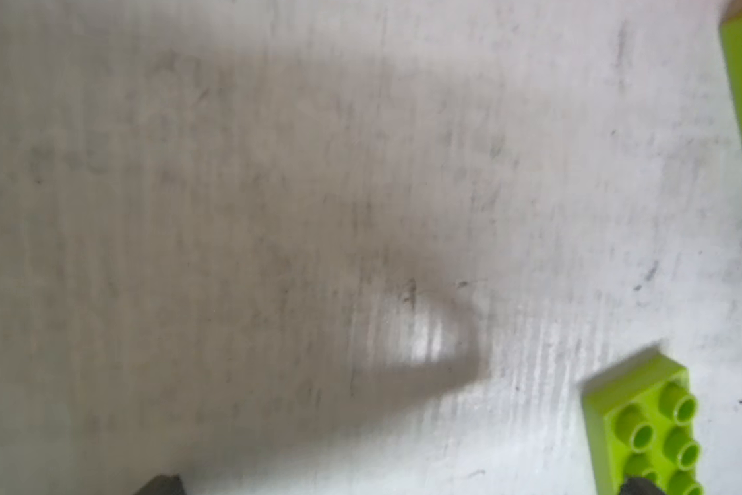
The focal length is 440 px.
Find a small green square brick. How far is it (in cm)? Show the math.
Pixel: (638, 406)
Edges: (592, 462), (698, 445)
Size in the image = √((698 − 592)² + (462 − 445)²) = 107 px
Actual size ≈ 3.1 cm
Depth = focal length × actual size ÷ size in the image = 440 × 3.1 ÷ 107 = 12.7 cm
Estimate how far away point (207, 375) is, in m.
0.094
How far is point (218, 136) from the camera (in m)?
0.085
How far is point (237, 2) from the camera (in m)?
0.081
